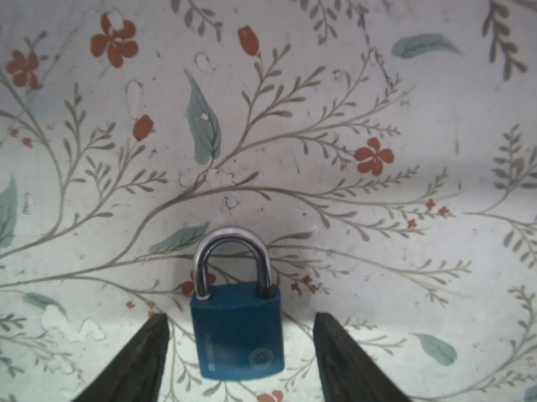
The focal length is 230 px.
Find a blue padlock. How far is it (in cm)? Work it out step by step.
Location: (237, 333)
Edge pixels: (230, 226), (240, 380)
Size in the image = sqrt((240 - 230)**2 + (380 - 226)**2) = 154 px
Real size ~ 6.2 cm
Distance = focal length * real size / size in the image = 230 * 6.2 / 154 = 9.3 cm
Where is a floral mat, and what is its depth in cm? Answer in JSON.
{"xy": [396, 96], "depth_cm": 8.6}
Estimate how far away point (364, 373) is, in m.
0.063
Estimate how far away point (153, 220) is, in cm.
9.8
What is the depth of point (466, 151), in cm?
9.0
